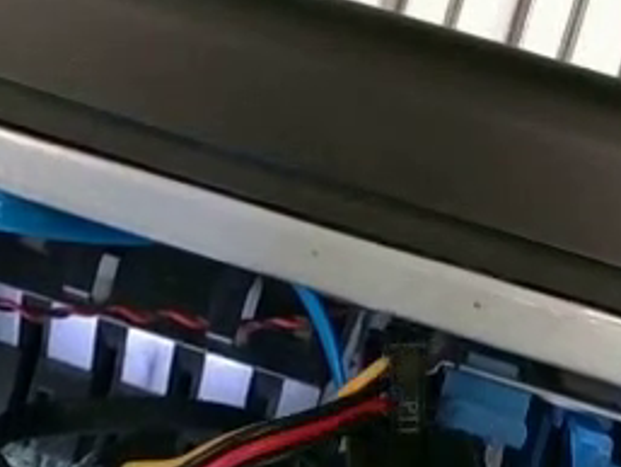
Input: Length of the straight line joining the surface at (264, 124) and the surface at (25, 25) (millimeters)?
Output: About 45 mm, straight-line.
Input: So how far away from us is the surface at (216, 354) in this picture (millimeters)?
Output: About 236 mm.
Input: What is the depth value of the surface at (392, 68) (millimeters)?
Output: Estimated at 157 mm.
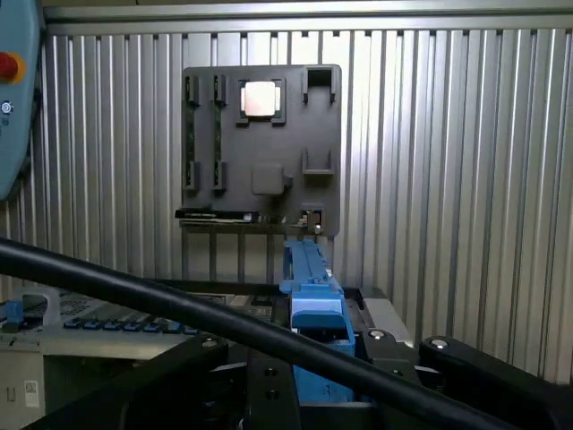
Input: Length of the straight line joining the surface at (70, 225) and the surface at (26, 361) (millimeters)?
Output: About 213 mm, straight-line.
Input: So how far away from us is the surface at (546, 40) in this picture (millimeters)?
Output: About 432 mm.
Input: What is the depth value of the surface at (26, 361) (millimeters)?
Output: Estimated at 331 mm.
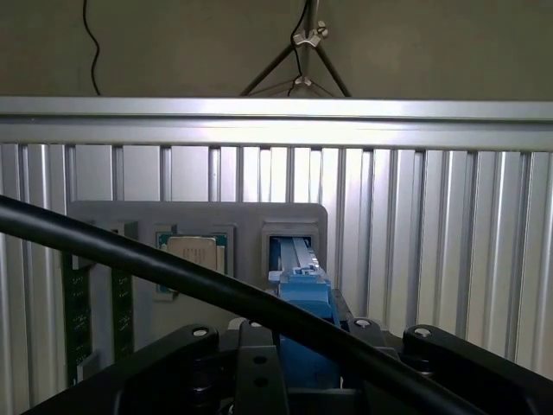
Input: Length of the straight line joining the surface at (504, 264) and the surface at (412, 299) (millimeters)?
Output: About 78 mm, straight-line.
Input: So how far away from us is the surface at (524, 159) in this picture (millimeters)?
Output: About 263 mm.
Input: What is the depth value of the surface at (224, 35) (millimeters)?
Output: Estimated at 1103 mm.
